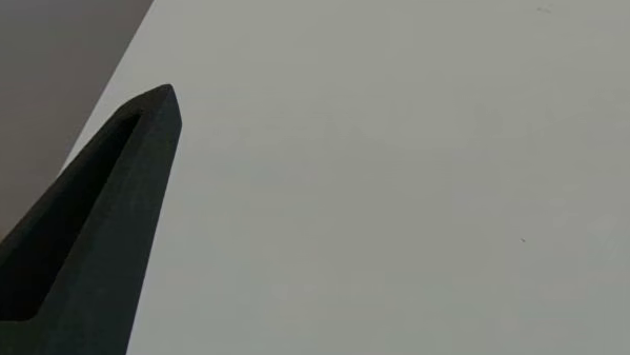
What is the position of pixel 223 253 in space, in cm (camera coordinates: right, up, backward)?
(-5.4, -4.5, -42.5)

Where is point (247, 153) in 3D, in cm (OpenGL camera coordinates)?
(-4.6, 1.8, -49.0)

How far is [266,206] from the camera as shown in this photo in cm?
44.9

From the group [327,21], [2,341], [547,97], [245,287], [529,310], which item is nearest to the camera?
[2,341]

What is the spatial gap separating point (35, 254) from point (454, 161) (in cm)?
39.5

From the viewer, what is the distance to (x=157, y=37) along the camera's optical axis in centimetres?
61.2

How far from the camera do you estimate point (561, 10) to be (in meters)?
0.589

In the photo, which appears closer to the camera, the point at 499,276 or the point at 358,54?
the point at 499,276

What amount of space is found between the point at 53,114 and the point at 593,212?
76.3cm

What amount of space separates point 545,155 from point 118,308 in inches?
16.12

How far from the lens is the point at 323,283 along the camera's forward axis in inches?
15.73

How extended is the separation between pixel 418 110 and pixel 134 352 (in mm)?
257

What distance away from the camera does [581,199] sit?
42.5 centimetres

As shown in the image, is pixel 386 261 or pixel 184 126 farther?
pixel 184 126

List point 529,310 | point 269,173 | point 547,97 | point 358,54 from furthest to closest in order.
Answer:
1. point 358,54
2. point 547,97
3. point 269,173
4. point 529,310

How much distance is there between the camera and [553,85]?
51.1 cm

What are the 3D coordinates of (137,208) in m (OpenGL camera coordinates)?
(-0.025, -0.004, -0.103)

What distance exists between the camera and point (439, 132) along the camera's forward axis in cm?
48.5

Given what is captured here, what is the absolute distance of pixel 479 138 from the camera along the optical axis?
47.7 centimetres

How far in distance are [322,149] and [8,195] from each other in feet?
2.525

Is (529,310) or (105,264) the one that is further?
(529,310)

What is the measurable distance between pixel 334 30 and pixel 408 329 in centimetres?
31.1

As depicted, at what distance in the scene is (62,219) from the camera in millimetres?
94
